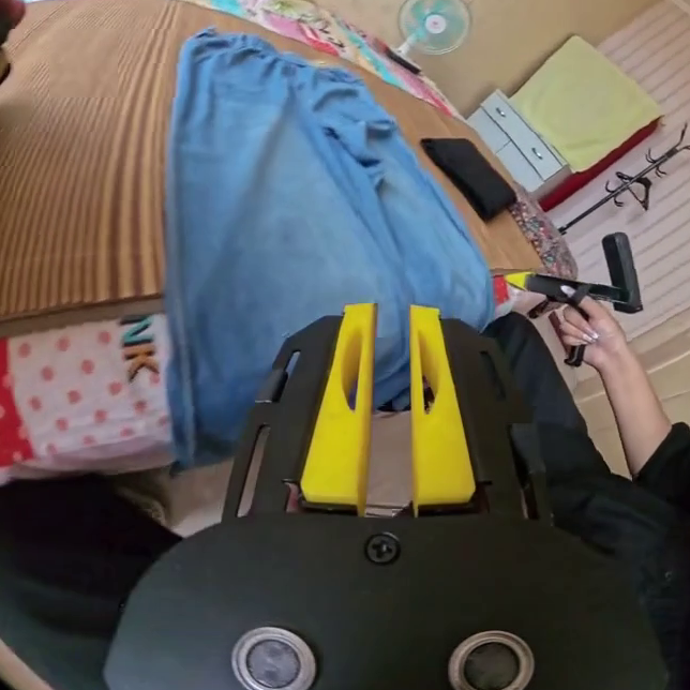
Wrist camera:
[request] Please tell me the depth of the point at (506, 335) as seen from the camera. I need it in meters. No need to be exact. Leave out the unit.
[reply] 0.54
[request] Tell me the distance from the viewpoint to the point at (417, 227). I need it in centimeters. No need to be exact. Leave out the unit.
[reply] 42
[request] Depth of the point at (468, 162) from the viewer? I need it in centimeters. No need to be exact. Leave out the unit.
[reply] 69
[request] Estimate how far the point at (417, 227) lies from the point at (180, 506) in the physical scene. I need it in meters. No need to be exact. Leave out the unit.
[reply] 0.82
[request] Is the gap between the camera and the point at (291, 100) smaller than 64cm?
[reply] yes
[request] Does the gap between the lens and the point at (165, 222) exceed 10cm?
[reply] yes
